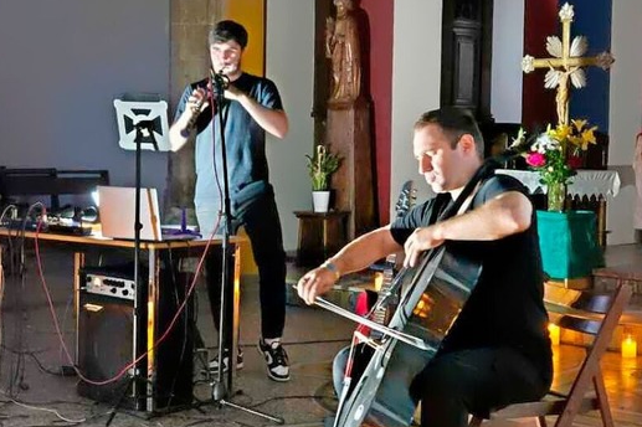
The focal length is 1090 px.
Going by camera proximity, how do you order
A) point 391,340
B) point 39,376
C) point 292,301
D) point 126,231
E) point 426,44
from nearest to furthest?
point 391,340 → point 126,231 → point 39,376 → point 292,301 → point 426,44

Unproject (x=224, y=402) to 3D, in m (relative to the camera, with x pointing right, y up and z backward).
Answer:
(-0.40, -0.79, -4.58)

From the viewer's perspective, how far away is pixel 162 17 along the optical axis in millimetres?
11634

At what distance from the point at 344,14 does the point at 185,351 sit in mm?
5220

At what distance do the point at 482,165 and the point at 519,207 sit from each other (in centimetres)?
25

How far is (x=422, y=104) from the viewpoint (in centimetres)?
949

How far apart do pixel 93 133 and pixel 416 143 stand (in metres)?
8.86

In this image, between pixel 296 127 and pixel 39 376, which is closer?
pixel 39 376

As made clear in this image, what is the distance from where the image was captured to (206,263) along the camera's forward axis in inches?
194

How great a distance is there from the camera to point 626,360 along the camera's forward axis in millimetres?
6019

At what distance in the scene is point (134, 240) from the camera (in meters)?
4.39

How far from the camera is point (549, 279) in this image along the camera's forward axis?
7.31m

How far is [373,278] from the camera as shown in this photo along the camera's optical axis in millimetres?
8209

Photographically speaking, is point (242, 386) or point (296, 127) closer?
point (242, 386)

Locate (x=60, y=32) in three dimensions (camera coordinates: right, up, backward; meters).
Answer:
(-2.67, 1.85, -11.18)

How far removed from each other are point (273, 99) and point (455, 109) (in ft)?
6.17

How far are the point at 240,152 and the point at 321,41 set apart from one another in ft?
16.5

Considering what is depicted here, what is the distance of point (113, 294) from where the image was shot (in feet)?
15.1

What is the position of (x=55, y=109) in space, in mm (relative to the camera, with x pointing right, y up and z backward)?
(-2723, 1063, -11213)

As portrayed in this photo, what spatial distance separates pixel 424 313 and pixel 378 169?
688cm

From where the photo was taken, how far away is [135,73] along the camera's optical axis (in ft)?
37.6

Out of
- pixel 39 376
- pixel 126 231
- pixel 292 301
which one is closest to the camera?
pixel 126 231
